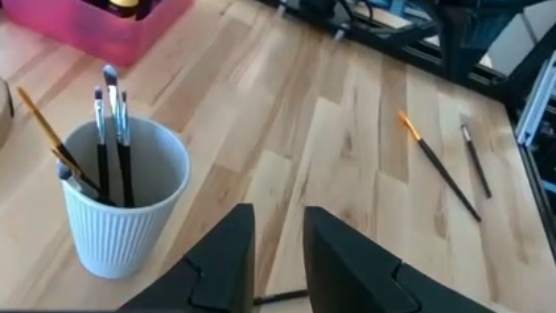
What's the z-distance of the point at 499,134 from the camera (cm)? 69.0 cm.
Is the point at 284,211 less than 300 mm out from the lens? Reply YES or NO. NO.
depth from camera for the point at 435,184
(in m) 0.546 m.
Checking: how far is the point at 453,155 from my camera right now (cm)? 60.5 cm.
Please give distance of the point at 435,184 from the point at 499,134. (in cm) 21.8 cm.
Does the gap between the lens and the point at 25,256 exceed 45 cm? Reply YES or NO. NO.
